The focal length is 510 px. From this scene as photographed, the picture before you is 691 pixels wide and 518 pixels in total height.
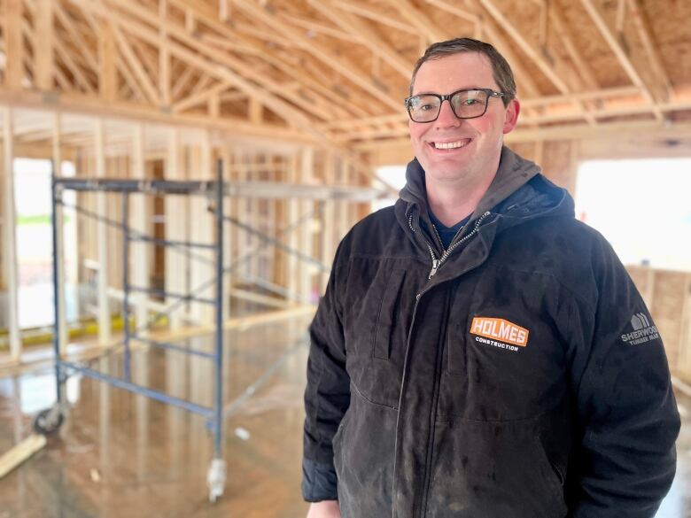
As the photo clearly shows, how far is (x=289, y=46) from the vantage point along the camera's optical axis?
5.50 m

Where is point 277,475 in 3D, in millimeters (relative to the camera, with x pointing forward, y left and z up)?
(3195, 422, -1353)

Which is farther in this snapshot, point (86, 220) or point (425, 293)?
point (86, 220)

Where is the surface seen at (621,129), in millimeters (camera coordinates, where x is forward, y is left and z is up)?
(5223, -2811, 1318)

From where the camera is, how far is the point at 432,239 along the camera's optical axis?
122cm

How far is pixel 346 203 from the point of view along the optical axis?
7.75 m

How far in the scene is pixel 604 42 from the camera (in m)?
4.34

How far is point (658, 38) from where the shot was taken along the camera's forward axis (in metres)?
4.14

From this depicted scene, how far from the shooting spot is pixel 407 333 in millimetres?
1171

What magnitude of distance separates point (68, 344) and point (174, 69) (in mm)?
3470

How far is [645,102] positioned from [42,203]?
1309cm

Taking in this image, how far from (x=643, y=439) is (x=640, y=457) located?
0.13ft

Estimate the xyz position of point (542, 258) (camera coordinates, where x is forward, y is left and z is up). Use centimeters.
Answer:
(108, -42, 0)

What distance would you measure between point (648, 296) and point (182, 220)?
5.32 m

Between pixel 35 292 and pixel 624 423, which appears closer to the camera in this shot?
pixel 624 423

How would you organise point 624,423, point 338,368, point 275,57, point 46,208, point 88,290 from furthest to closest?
point 46,208 → point 88,290 → point 275,57 → point 338,368 → point 624,423

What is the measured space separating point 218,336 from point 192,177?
3.92 m

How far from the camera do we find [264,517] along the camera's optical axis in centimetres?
277

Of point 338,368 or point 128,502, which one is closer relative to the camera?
point 338,368

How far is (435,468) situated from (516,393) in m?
0.24

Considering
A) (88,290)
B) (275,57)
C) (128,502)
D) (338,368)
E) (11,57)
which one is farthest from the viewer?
(88,290)

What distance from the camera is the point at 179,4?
458cm

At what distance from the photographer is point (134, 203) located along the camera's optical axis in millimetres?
6785
